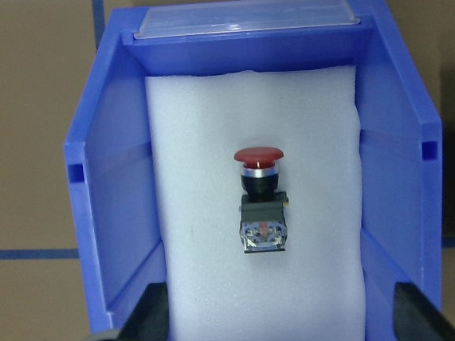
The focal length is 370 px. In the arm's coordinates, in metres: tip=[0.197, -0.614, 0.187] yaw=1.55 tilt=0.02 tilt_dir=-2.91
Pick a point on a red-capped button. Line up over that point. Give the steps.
Red-capped button: pixel (254, 157)
Spot straight below the gripper: (273, 216)
Gap right in the picture ≈ -0.013 m
Gap up in the picture ≈ 0.047 m
Picture right, in the arm's axes = (cos(yaw), sin(yaw)) = (cos(1.55), sin(1.55)) = (0.021, 1.000)
Picture up, in the arm's axes = (-sin(yaw), cos(yaw)) = (-1.000, 0.021)
Move = gap right * picture right + gap up * picture up = -0.013 * (0.021, 1.000) + 0.047 * (-1.000, 0.021) = (-0.047, -0.012) m
Goal = tip + move = (0.197, -0.614) + (-0.047, -0.012) = (0.150, -0.626) m
Length of the move = sqrt((-0.047)^2 + (-0.012)^2) = 0.049 m
Lined up to begin with (within 0.02 m)? 0.049 >= 0.02, so no
